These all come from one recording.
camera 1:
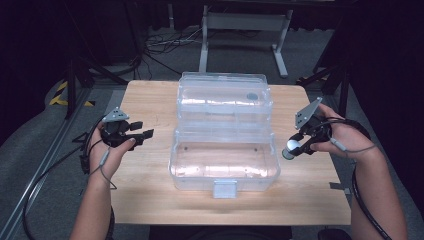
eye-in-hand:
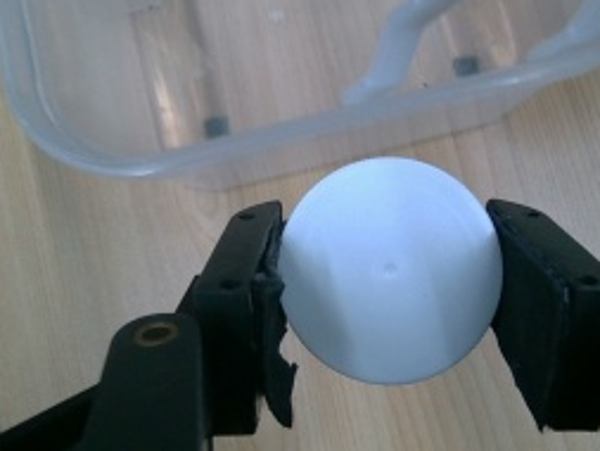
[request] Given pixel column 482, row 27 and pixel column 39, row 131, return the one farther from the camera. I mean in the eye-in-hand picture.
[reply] pixel column 482, row 27
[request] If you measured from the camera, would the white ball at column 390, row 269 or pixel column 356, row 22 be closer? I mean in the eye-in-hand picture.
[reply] the white ball at column 390, row 269
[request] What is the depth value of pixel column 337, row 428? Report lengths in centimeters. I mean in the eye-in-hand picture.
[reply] 23.7 cm
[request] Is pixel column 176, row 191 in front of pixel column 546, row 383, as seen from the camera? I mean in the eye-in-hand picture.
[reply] no
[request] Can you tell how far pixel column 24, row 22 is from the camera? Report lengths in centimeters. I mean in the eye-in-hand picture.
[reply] 15.7 cm
